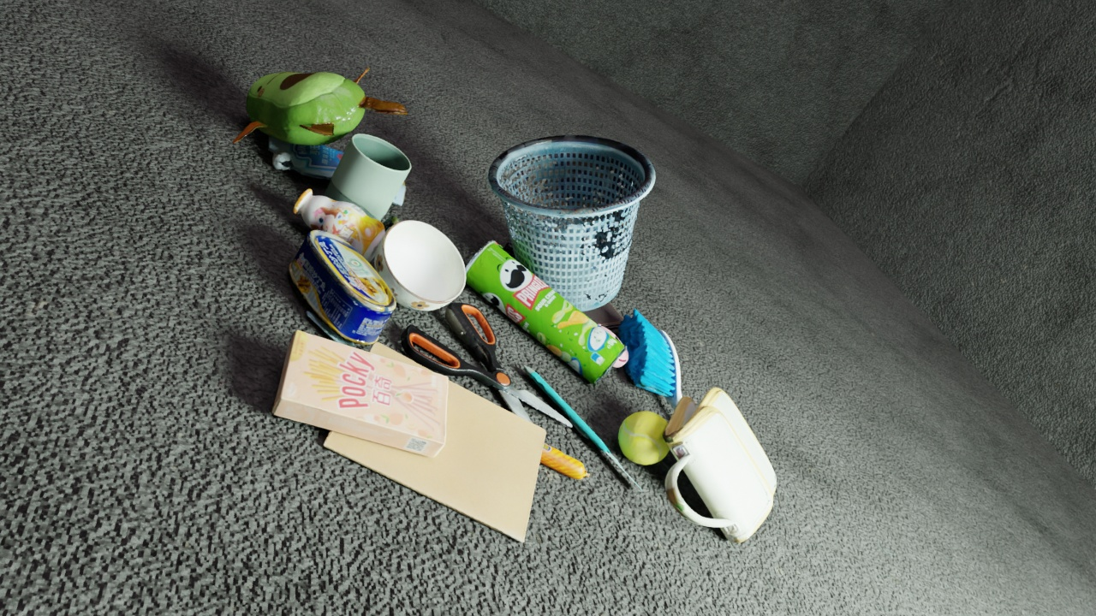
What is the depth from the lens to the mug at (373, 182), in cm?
103.0
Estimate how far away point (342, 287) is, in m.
0.83
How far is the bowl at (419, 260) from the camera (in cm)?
94.5
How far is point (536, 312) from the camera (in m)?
1.02
